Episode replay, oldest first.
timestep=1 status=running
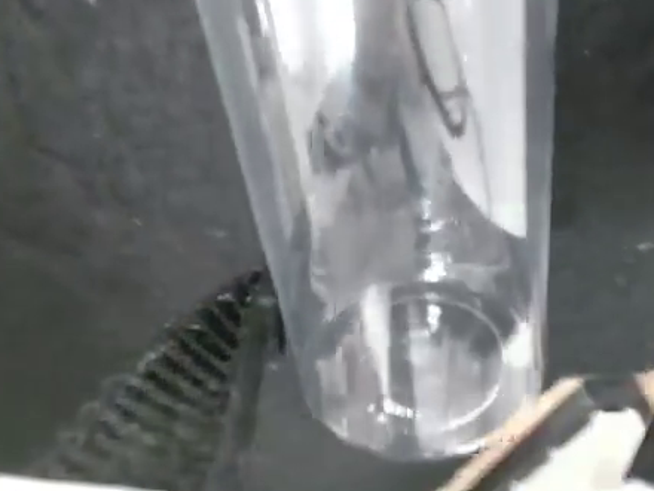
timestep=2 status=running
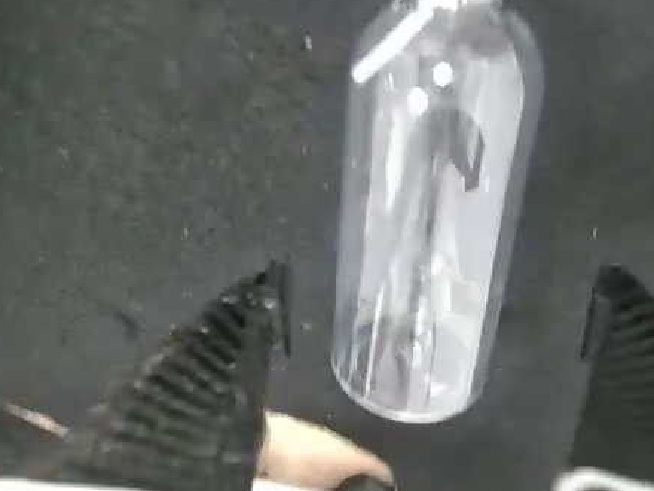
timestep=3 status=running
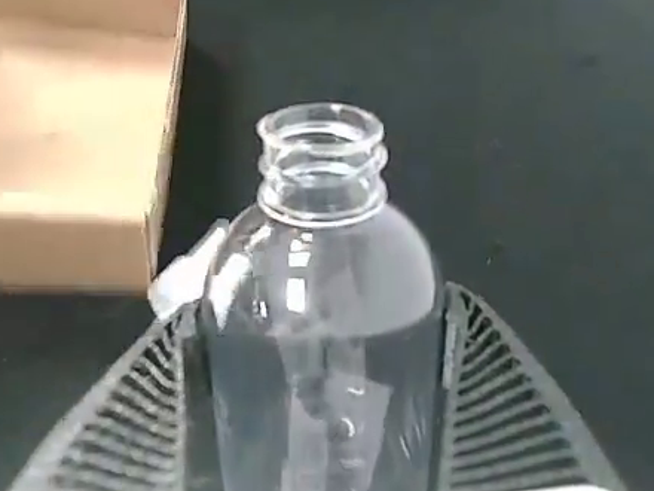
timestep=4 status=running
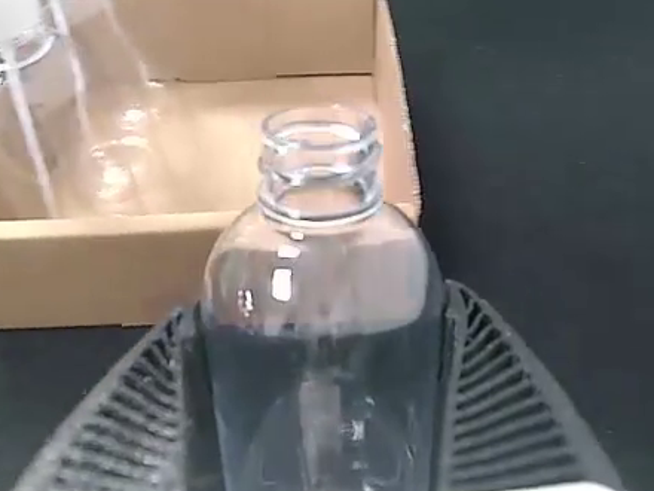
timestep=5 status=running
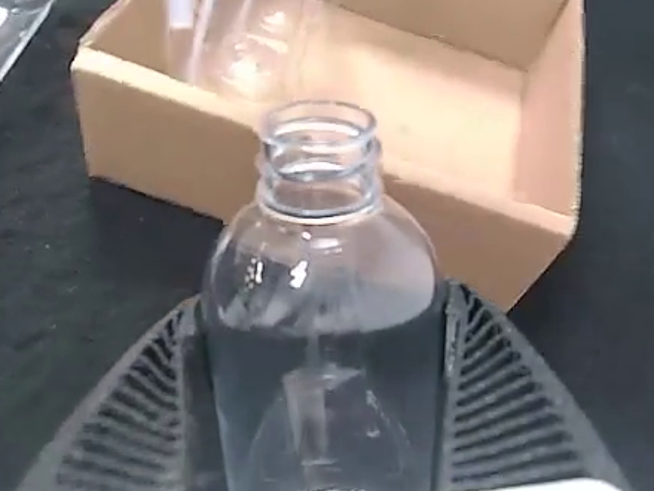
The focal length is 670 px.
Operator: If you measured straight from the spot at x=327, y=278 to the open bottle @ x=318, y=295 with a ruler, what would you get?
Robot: 0.1 inches
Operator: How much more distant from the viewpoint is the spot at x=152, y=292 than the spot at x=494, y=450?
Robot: 4.8 inches
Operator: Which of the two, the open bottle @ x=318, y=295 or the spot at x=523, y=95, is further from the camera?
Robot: The spot at x=523, y=95
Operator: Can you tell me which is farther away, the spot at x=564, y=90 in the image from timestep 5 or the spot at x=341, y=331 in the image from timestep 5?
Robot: The spot at x=564, y=90 in the image from timestep 5
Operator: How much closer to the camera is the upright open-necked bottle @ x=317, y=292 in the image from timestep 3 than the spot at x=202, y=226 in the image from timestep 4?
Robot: 4.0 inches
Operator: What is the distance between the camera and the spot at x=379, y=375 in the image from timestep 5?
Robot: 4.3 inches
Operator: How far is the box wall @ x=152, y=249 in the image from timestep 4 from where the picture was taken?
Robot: 8.6 inches
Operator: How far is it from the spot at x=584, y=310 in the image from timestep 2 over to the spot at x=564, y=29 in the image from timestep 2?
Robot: 3.2 inches
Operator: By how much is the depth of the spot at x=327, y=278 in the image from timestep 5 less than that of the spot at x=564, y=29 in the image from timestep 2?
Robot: 2.0 inches
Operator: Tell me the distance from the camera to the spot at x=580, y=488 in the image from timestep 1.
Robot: 7.1 inches
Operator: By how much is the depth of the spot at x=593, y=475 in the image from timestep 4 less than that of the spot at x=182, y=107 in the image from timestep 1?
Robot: 1.2 inches
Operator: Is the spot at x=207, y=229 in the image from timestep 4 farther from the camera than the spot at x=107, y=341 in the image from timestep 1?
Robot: Yep
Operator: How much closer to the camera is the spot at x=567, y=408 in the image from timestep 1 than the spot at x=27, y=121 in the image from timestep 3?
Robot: 5.4 inches
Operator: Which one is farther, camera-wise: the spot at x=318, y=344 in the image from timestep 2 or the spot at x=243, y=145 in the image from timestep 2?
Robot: The spot at x=318, y=344 in the image from timestep 2
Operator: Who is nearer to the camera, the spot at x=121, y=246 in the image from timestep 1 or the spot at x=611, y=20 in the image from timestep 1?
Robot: The spot at x=611, y=20 in the image from timestep 1
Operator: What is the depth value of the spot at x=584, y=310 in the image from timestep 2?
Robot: 7.6 inches
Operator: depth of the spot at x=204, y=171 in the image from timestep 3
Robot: 11.9 inches
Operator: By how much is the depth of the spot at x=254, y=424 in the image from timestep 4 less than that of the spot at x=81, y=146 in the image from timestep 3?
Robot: 7.5 inches
